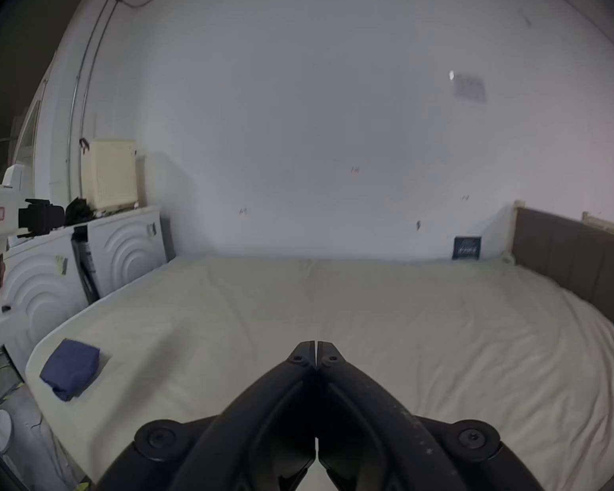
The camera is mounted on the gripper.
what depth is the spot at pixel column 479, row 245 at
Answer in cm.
101.7 cm
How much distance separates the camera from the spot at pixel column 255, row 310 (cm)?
67.8 cm
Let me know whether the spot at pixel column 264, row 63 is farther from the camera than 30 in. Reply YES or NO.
YES
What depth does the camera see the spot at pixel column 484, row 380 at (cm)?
31.3 cm
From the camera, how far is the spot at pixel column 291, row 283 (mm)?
864 mm
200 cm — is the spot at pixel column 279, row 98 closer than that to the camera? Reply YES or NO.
YES
